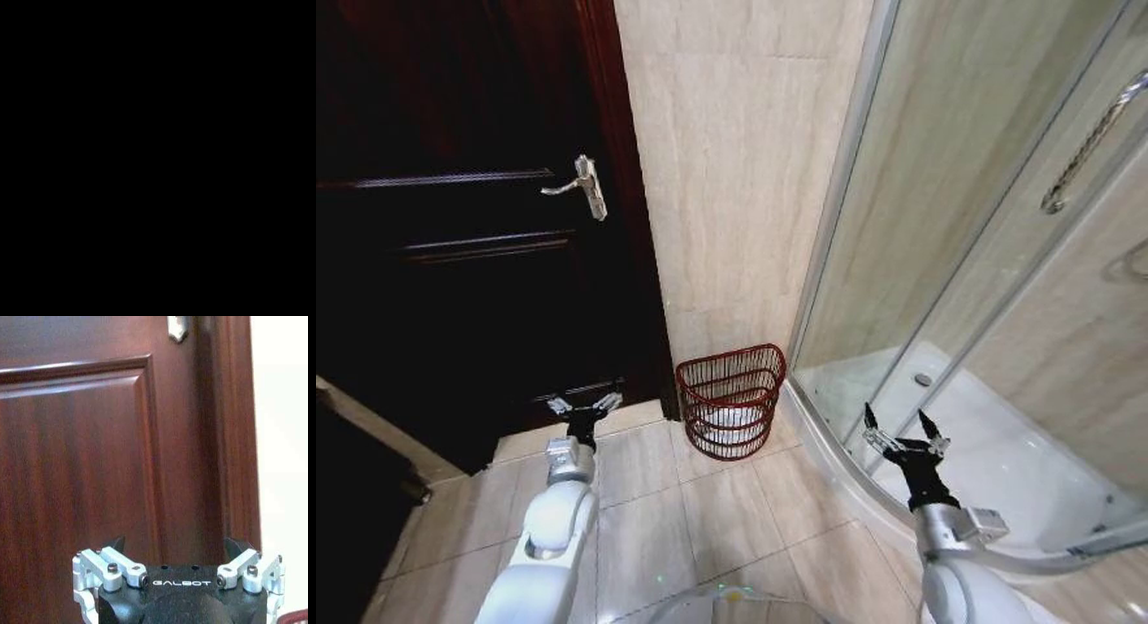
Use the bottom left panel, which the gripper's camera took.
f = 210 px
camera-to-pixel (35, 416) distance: 52.1 centimetres
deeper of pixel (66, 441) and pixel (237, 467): Pixel (66, 441)
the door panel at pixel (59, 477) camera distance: 53.5 centimetres
